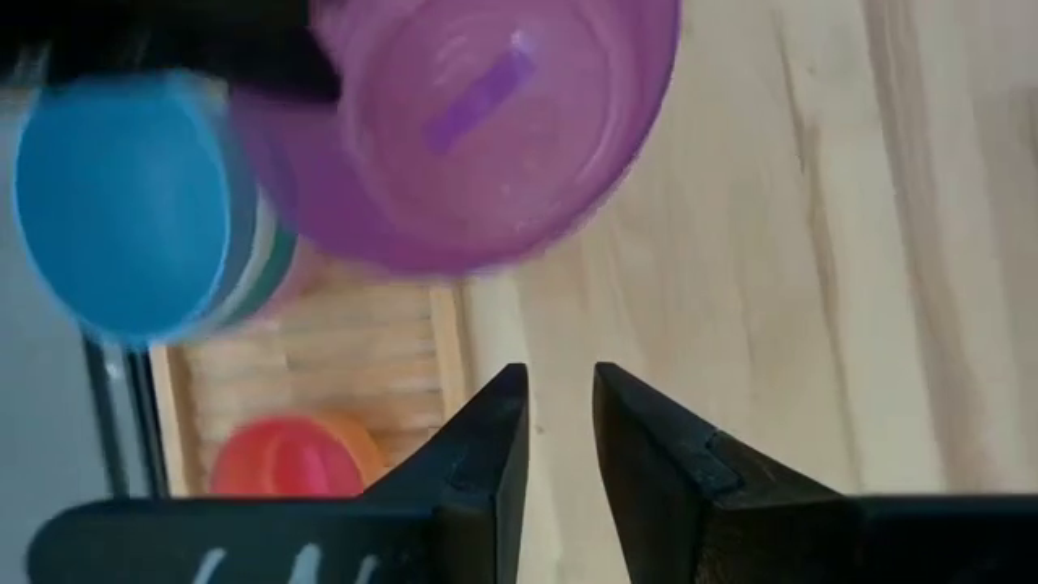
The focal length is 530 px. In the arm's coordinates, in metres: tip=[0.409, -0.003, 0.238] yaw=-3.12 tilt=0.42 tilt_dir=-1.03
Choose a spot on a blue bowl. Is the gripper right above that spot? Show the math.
Blue bowl: at (135, 180)
Spot straight below the gripper: (620, 332)
Offset right in the image ~ -0.281 m
Offset up in the image ~ 0.093 m
Image right, in the arm's axes = (cos(yaw), sin(yaw)) = (cos(-3.12), sin(-3.12)) = (-1.000, -0.022)
Image up, in the arm's axes = (-sin(yaw), cos(yaw)) = (0.022, -1.000)
Move = offset right * image right + offset up * image up = -0.281 * (-1.000, -0.022) + 0.093 * (0.022, -1.000) = (0.283, -0.087) m
Target = tip + move = (0.409, -0.003) + (0.283, -0.087) = (0.692, -0.090) m
Distance to move = sqrt(0.283**2 + (-0.087)**2) = 0.296 m
Lined up (within 0.02 m)? 0.296 >= 0.02, so no
